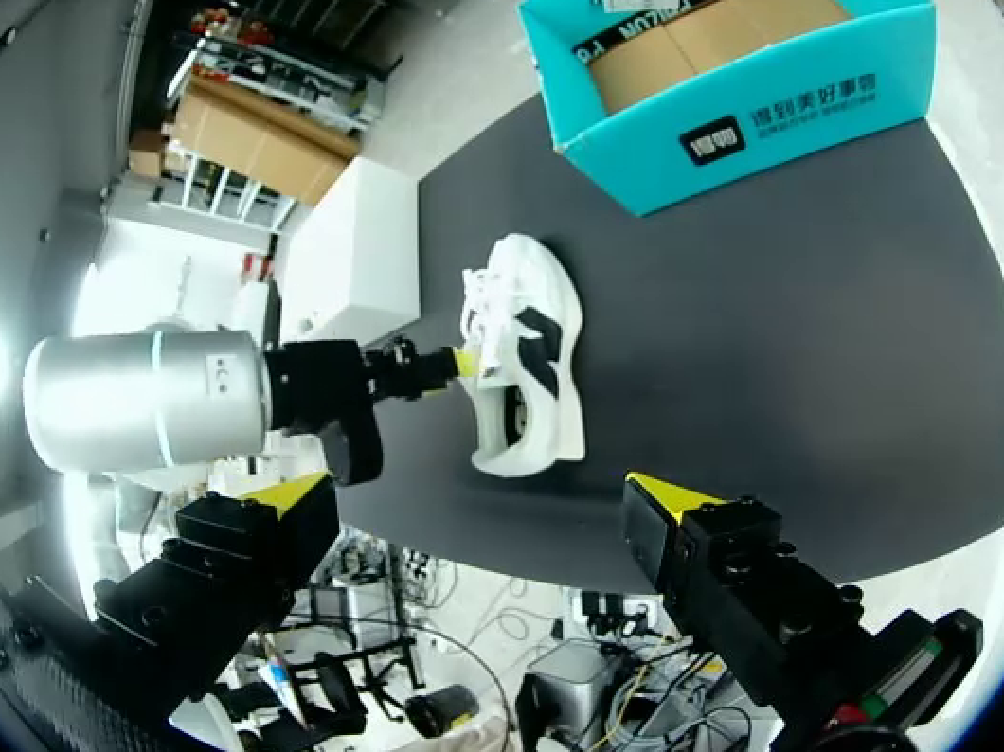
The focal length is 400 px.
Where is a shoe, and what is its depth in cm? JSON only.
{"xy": [527, 376], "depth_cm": 40.5}
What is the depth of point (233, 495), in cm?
298.2
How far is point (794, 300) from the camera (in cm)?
28.4
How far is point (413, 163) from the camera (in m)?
2.474
